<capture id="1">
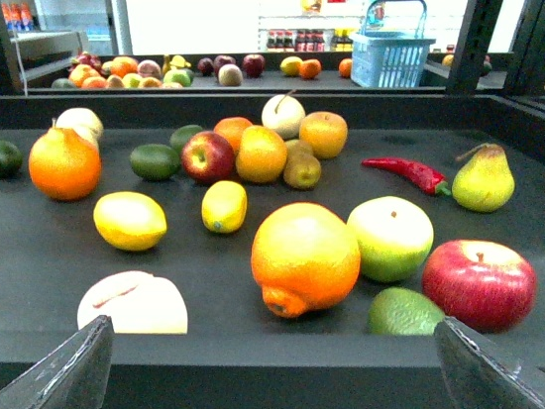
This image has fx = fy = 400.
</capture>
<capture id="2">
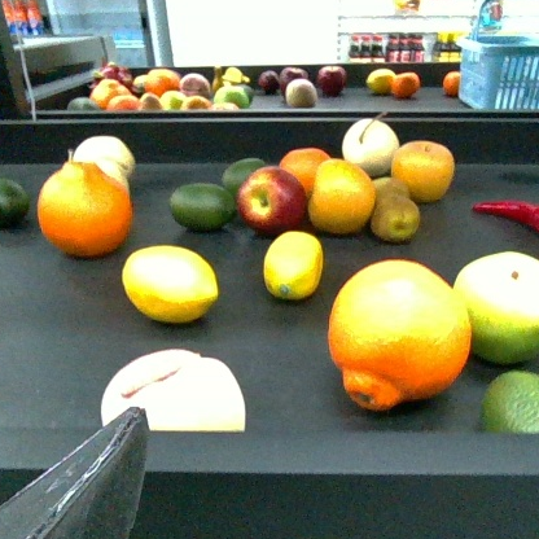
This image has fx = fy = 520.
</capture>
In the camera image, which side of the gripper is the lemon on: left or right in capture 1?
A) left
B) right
A
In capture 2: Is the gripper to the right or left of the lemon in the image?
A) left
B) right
B
